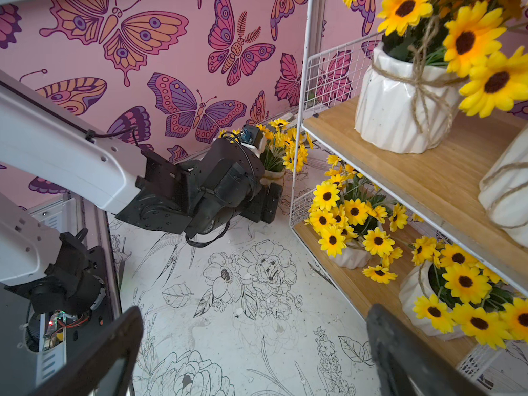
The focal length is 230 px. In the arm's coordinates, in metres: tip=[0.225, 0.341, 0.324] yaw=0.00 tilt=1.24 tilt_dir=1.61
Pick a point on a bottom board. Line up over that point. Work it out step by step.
Bottom board: pixel (367, 288)
Spot straight below the gripper: (278, 395)
Error right in the image ≈ 0.158 m
Error up in the image ≈ 0.127 m
Image right, in the arm's axes = (cos(yaw), sin(yaw)) = (cos(0.00), sin(0.00)) = (1.000, 0.000)
Image up, in the arm's axes = (-sin(yaw), cos(yaw)) = (0.000, 1.000)
Move = error right × image right + error up × image up = 0.158 × (1.000, 0.000) + 0.127 × (0.000, 1.000) = (0.158, 0.127) m
New position = tip + move = (0.225, 0.341) + (0.158, 0.127) = (0.383, 0.468) m
Length of the move = √(0.158² + 0.127²) = 0.203 m
Lined up already (within 0.02 m)? 0.203 ≥ 0.02, so no
